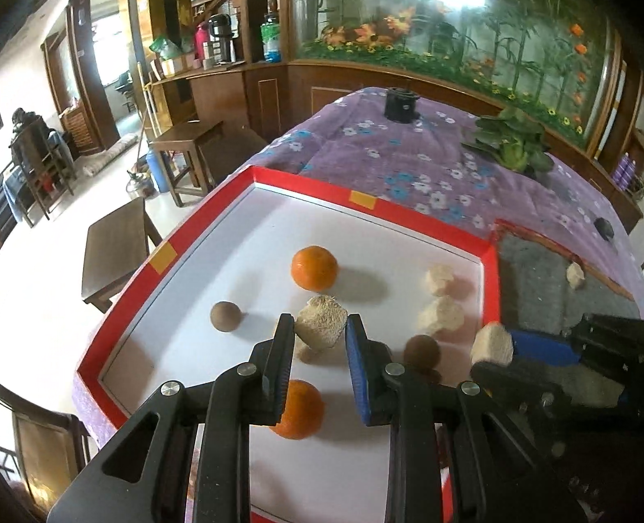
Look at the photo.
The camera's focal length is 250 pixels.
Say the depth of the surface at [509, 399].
0.083 m
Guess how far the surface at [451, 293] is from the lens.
0.190 m
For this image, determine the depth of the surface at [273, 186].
0.261 m
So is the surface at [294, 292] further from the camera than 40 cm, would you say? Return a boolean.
false
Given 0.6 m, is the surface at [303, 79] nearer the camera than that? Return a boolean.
false
